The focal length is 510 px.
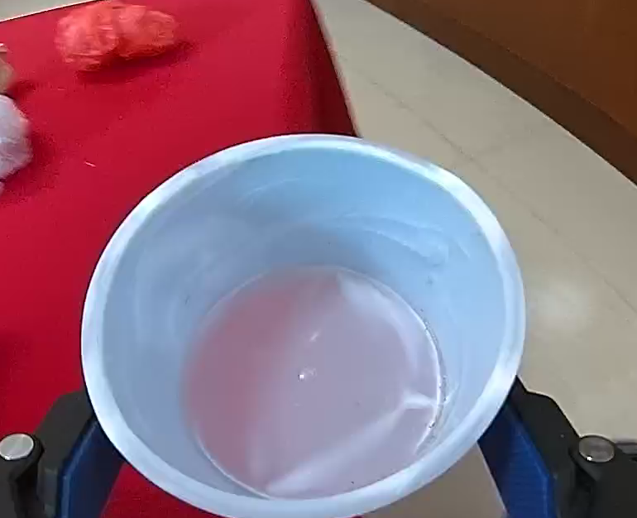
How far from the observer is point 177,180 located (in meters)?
0.108

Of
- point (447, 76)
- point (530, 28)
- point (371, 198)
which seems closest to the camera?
point (371, 198)

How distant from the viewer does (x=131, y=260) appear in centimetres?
10.1

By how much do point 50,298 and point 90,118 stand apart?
0.162 metres

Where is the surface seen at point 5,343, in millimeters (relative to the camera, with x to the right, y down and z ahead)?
(-151, 45, 211)

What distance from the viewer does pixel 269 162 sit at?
0.369 ft

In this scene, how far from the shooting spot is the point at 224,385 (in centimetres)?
11.8

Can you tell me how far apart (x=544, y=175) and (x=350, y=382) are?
0.986 meters

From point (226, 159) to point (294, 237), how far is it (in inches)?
1.02

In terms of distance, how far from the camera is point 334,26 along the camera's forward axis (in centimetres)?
142.9

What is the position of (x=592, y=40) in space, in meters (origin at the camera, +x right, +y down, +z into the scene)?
(0.569, -0.432, 0.864)

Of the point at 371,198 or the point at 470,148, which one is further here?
the point at 470,148

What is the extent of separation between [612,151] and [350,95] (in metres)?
0.627

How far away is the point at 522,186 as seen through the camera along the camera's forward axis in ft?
3.110

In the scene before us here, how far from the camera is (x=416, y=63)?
1263 millimetres

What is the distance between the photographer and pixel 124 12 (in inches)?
13.71

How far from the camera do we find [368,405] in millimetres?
114

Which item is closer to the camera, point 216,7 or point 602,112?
point 216,7

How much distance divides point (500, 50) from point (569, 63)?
219 mm

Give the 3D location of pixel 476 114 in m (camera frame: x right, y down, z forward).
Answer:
(0.370, -0.328, 1.106)

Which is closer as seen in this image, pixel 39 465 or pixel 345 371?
pixel 39 465

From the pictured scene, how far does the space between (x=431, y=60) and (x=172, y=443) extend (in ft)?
4.407

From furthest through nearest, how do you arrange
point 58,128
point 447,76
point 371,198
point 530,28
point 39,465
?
1. point 447,76
2. point 530,28
3. point 58,128
4. point 371,198
5. point 39,465
